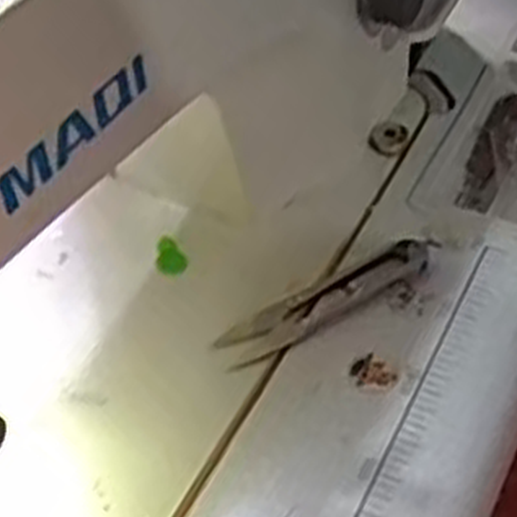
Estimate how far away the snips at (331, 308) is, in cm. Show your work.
Edge pixels: (233, 365), (430, 253)
Actual size: about 11.2 cm
Apparent size = sqrt((430 - 233)^2 + (365 - 253)^2) = 227 px
Focal length: about 1110 px
Depth = focal length * actual size / apparent size = 1110 * 11.2 / 227 = 54.8 cm
